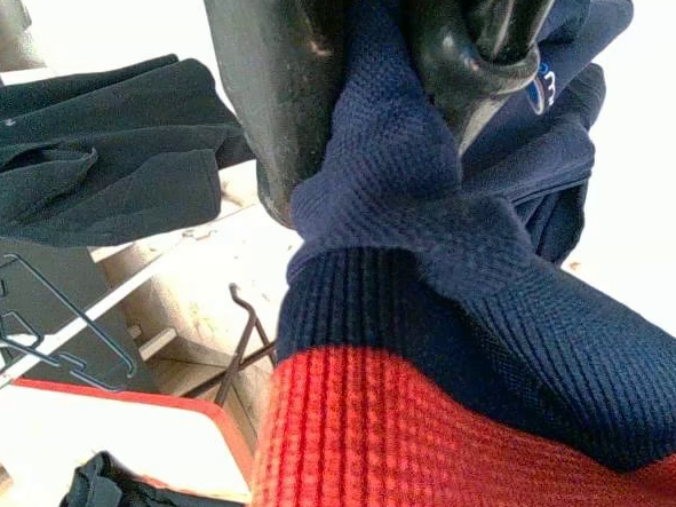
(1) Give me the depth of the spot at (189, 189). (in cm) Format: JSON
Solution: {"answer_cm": 72.8}
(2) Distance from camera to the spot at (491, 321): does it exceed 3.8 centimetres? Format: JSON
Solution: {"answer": true}
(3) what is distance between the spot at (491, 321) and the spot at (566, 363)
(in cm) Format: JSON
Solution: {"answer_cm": 1.3}
